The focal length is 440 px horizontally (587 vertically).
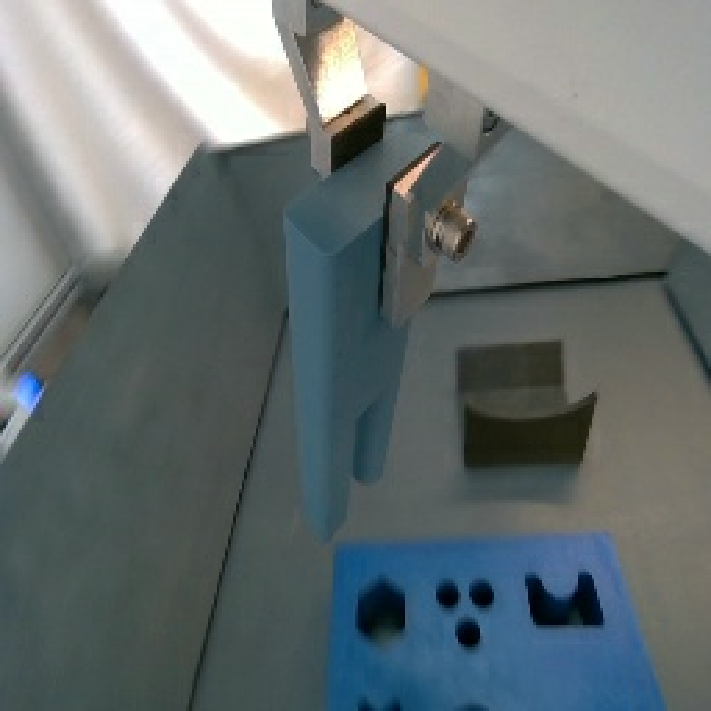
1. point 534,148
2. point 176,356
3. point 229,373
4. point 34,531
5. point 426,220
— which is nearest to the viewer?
point 426,220

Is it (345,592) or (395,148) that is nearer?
(395,148)

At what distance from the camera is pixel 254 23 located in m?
0.684

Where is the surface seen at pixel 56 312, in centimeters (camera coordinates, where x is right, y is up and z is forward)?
(-60.2, 7.2, 89.3)

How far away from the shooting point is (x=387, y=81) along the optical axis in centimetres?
71.4

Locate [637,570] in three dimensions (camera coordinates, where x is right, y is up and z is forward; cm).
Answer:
(25.4, -14.0, 37.8)

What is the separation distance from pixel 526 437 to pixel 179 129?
2.308 feet

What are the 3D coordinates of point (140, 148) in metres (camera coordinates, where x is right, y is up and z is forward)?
(-0.390, 0.297, 0.813)

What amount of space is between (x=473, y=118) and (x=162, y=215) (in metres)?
0.562

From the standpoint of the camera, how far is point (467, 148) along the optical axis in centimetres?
10.0

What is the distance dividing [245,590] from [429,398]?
0.862 ft

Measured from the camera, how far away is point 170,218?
584mm

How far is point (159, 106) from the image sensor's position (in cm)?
76.8

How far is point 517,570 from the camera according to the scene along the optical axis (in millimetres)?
346

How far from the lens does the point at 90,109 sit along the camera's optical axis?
0.788 meters

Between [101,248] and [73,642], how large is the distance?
30.30 inches

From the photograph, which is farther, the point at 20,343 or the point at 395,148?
the point at 20,343

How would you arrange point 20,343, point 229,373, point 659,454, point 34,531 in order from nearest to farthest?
point 34,531
point 659,454
point 229,373
point 20,343

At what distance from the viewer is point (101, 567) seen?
0.372 m

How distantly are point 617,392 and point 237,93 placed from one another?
2.181 feet

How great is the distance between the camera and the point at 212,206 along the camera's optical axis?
2.126 ft

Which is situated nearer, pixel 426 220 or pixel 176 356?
pixel 426 220

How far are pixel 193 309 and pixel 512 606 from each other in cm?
43.2
